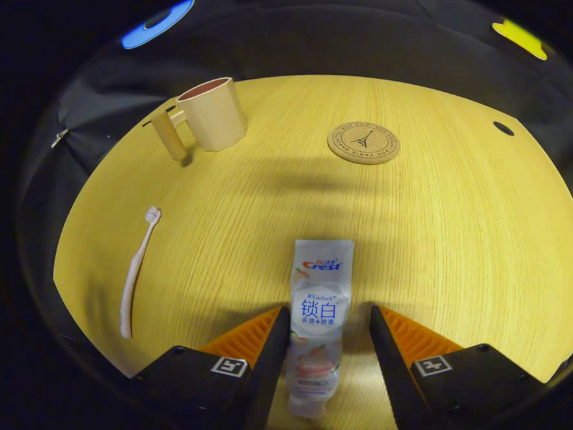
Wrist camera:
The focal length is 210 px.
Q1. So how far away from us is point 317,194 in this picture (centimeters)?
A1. 20

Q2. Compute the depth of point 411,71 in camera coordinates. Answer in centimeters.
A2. 30

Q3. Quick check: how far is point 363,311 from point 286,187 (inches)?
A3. 6

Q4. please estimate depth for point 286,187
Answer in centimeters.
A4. 21

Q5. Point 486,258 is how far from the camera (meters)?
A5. 0.12

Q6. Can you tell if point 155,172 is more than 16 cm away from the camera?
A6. Yes

